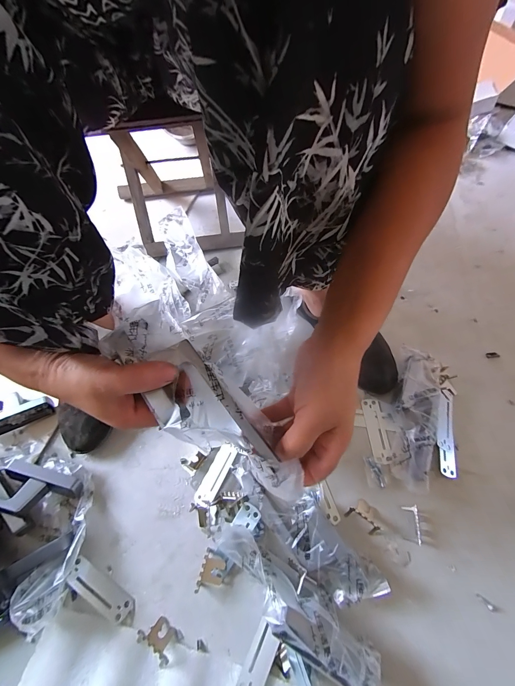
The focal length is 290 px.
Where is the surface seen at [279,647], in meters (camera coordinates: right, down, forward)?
(0.025, 0.343, 0.324)

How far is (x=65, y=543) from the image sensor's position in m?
0.36

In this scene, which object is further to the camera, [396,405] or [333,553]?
[396,405]

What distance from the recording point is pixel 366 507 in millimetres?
388

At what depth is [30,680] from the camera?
31.3 centimetres

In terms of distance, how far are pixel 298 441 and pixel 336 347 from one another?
0.260ft

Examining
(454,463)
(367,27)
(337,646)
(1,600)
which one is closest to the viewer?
(367,27)

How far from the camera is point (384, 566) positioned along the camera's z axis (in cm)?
35.9

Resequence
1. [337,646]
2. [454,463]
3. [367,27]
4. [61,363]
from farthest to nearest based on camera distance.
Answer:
1. [454,463]
2. [337,646]
3. [61,363]
4. [367,27]

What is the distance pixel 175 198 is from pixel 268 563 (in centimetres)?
76.4

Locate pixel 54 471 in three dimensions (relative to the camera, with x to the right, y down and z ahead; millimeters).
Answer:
(-284, 181, 405)

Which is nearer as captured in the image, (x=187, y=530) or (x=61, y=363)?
(x=61, y=363)

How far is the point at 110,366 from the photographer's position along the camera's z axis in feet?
0.78

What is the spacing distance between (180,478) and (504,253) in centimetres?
76.4

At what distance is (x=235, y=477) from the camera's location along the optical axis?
407 mm

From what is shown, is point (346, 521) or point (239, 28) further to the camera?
point (346, 521)

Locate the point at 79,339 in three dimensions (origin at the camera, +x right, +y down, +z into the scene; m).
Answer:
(-0.154, -0.003, 0.250)

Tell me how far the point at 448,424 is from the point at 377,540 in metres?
0.20

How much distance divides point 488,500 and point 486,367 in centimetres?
20.8

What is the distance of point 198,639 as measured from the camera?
13.08 inches

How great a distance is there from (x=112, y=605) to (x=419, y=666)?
355 millimetres

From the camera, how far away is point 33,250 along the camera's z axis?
238mm

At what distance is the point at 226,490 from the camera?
402 millimetres
